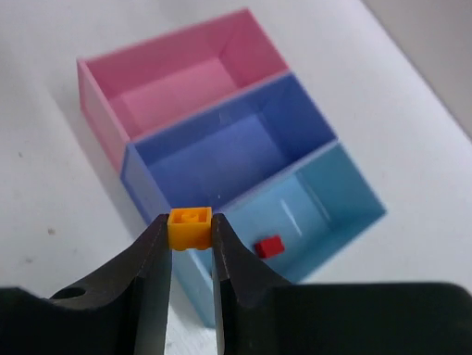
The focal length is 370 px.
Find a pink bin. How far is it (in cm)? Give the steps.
Pixel: (139, 89)
Edge pixels: (89, 121), (256, 21)
Apparent size = sqrt((256 - 89)^2 + (121 - 21)^2) = 195 px
Real size: about 17.5 cm
Distance from the camera = focal length * real size / apparent size = 370 * 17.5 / 195 = 33.2 cm
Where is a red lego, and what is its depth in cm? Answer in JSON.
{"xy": [268, 247], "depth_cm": 32.0}
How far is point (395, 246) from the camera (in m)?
0.382
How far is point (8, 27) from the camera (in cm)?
33.7
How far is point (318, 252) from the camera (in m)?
0.310
